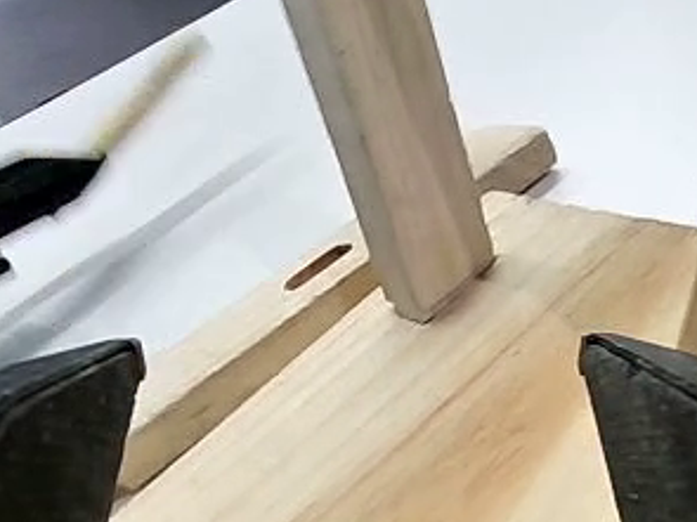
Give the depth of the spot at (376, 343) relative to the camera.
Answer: 22.0 centimeters.
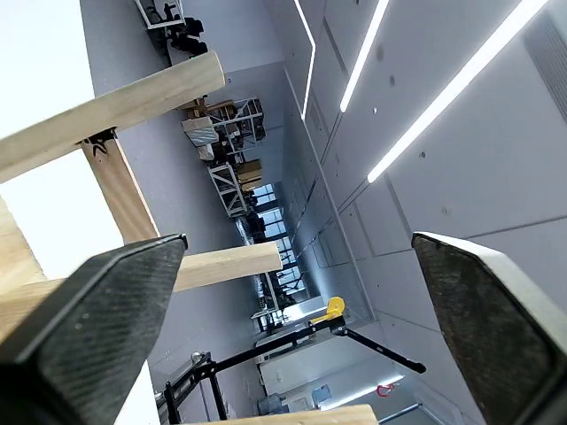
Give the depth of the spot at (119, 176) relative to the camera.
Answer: 13.8 centimeters.
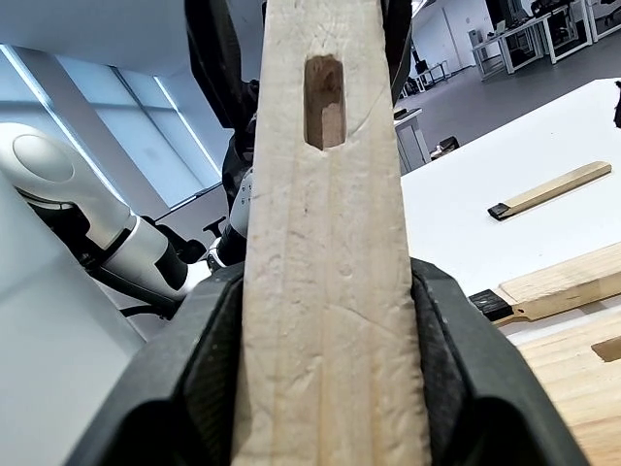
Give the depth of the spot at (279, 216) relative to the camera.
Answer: 7.7 centimeters.
